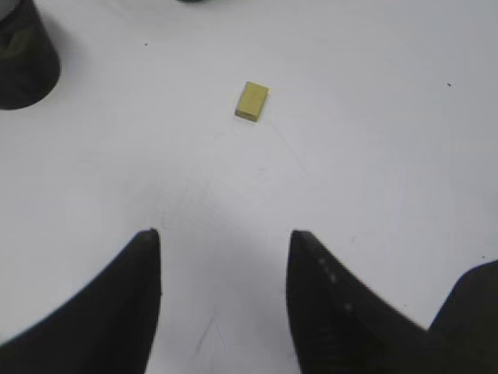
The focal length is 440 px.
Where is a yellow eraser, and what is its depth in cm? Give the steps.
Position in the image: (250, 107)
Edges: (245, 118), (259, 85)
Size in the image = √((259 − 245)² + (118 − 85)²) = 36 px
Actual size ≈ 3.2 cm
Distance from the camera = focal length × actual size / size in the image = 440 × 3.2 / 36 = 39.1 cm
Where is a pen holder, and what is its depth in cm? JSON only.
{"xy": [7, 60], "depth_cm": 33.8}
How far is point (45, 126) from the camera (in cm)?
37.8
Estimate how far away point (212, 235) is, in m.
0.344
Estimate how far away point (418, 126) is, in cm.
39.2
